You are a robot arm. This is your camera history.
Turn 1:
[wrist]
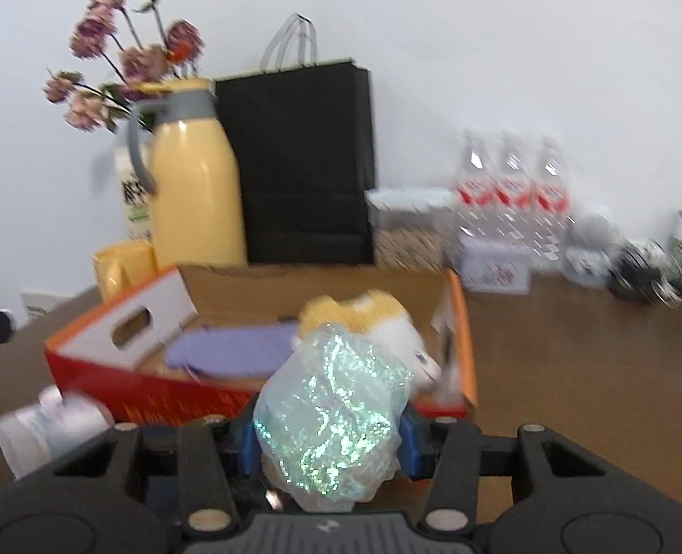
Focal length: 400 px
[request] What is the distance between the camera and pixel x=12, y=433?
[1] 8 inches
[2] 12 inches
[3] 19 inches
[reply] [1] 8 inches
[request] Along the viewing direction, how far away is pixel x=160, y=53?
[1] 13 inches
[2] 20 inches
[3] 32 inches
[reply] [2] 20 inches
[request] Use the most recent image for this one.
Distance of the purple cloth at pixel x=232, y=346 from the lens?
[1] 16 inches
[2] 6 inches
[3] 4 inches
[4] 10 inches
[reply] [1] 16 inches
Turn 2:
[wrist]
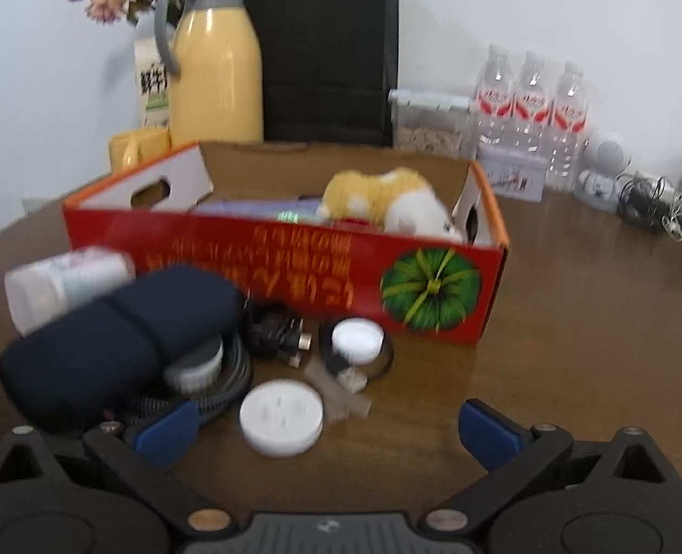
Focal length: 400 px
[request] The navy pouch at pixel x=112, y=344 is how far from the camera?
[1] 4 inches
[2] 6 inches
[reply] [2] 6 inches
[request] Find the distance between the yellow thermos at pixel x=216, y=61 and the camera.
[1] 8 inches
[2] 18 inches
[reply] [2] 18 inches
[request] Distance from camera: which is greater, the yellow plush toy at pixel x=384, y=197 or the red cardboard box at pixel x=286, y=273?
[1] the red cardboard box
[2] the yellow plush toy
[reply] [2] the yellow plush toy
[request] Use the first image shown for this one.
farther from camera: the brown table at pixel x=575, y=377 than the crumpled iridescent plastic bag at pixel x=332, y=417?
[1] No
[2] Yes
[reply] [2] Yes
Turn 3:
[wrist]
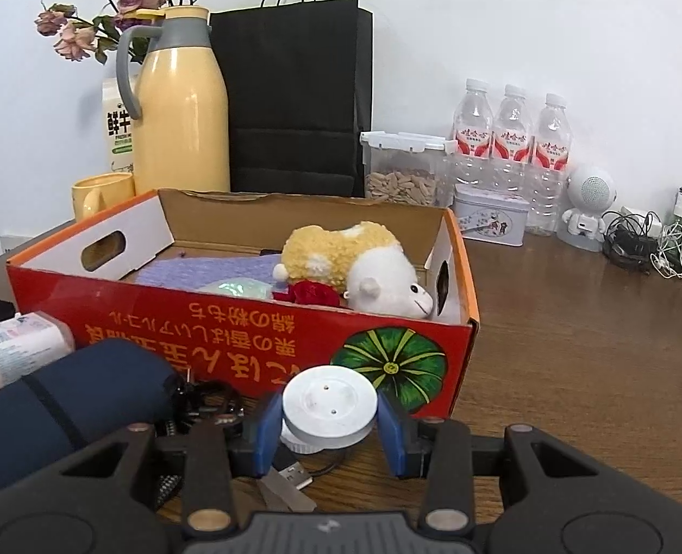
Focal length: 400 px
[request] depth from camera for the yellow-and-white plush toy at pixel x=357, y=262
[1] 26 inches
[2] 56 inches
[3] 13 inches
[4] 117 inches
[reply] [3] 13 inches
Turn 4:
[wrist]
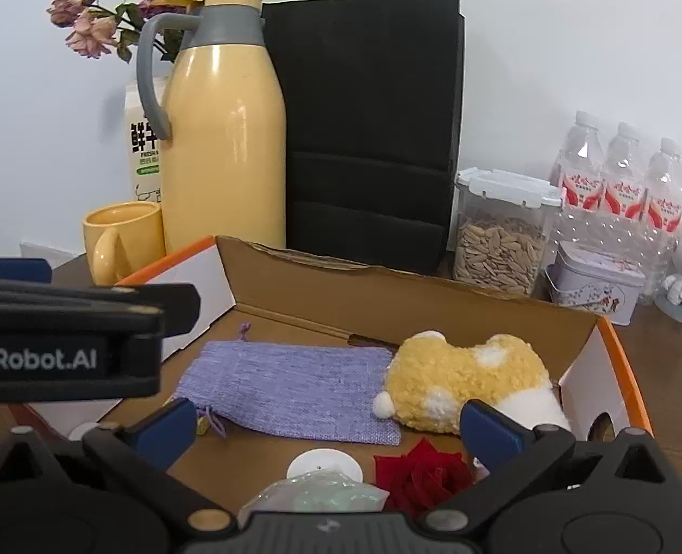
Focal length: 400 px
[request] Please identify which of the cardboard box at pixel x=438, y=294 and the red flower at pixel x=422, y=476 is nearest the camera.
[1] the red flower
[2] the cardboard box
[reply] [1] the red flower
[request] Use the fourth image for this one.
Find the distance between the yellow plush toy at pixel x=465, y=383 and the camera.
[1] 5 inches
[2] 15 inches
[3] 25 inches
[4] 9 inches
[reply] [4] 9 inches
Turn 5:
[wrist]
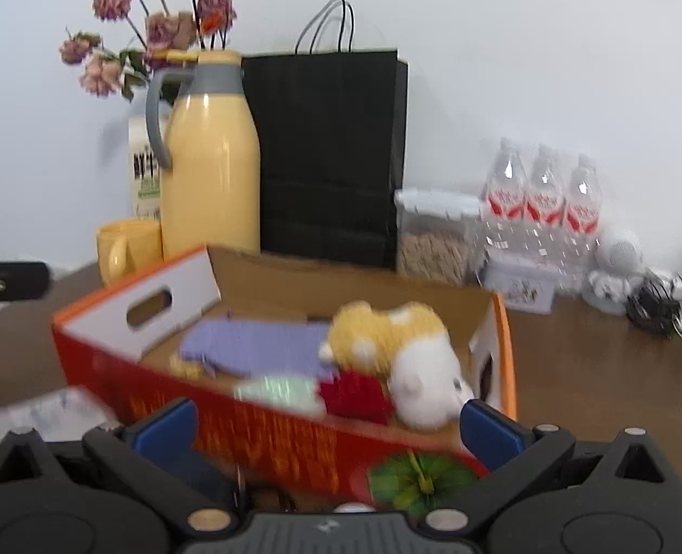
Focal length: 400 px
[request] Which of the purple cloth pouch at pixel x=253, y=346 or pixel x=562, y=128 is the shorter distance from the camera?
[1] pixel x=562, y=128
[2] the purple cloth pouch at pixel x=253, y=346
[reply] [2] the purple cloth pouch at pixel x=253, y=346
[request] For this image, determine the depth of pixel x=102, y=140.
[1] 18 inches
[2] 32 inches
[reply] [2] 32 inches
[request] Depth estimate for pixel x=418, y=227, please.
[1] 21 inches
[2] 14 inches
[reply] [1] 21 inches
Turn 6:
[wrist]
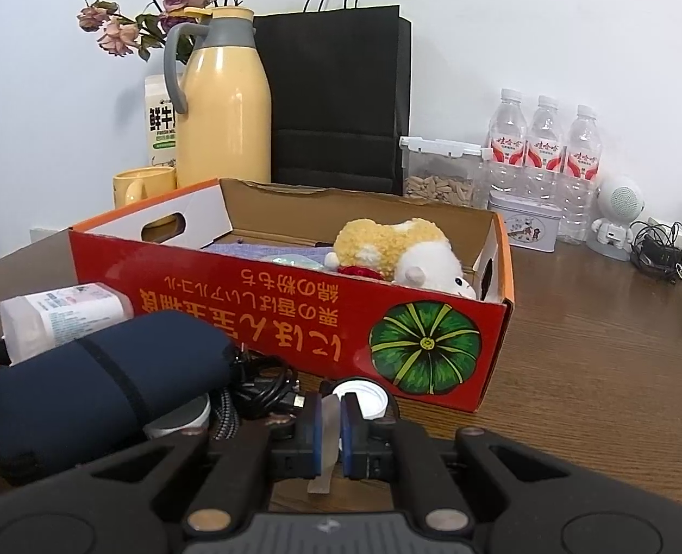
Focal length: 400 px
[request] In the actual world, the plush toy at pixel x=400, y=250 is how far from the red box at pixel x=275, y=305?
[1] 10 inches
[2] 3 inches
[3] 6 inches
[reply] [3] 6 inches
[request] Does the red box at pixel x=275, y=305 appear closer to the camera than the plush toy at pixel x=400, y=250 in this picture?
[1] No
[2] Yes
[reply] [2] Yes
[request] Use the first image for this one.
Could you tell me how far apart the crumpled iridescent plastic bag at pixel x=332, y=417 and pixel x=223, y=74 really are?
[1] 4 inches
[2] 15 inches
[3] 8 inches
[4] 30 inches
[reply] [4] 30 inches
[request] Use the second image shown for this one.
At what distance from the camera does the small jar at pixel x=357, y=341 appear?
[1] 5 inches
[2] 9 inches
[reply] [2] 9 inches
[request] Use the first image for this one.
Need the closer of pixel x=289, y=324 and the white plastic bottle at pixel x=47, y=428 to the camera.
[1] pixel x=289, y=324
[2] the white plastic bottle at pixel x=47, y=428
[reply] [2] the white plastic bottle at pixel x=47, y=428
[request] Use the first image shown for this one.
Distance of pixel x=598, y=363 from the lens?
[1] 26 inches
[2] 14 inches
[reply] [2] 14 inches
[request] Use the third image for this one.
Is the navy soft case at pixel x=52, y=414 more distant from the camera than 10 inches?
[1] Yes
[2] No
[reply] [2] No
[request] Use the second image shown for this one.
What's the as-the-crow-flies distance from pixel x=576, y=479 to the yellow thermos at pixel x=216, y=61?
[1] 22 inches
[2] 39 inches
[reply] [1] 22 inches
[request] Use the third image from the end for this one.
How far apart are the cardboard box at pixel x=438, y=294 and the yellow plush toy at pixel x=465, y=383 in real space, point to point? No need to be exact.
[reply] 3 inches.
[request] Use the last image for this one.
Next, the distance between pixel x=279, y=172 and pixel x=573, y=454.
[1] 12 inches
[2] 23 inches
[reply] [2] 23 inches
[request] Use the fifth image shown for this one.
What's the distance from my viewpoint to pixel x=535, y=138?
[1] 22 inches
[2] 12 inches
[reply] [1] 22 inches
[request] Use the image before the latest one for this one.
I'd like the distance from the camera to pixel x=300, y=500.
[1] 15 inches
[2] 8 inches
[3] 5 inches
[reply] [2] 8 inches
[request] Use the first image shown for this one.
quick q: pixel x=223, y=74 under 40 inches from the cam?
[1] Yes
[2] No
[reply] [1] Yes
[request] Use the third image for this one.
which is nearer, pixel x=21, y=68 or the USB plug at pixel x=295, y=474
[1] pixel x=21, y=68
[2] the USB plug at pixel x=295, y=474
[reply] [2] the USB plug at pixel x=295, y=474
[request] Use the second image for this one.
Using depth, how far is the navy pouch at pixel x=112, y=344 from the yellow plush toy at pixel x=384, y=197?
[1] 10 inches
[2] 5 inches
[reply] [1] 10 inches
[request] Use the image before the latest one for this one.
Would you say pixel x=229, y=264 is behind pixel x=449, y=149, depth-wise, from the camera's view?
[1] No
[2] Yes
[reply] [1] No
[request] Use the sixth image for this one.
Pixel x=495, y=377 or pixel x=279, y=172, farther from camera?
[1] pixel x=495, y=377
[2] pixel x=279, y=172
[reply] [2] pixel x=279, y=172
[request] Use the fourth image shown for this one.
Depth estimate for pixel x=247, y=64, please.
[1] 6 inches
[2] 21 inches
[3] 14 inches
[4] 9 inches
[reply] [3] 14 inches
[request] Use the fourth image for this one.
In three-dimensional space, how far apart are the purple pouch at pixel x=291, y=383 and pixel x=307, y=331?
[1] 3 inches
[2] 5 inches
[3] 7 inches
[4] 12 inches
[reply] [1] 3 inches
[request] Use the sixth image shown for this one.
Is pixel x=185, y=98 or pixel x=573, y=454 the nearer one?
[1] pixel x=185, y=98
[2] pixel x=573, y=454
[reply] [2] pixel x=573, y=454
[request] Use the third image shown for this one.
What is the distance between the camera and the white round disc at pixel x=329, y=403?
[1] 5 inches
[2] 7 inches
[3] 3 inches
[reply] [1] 5 inches
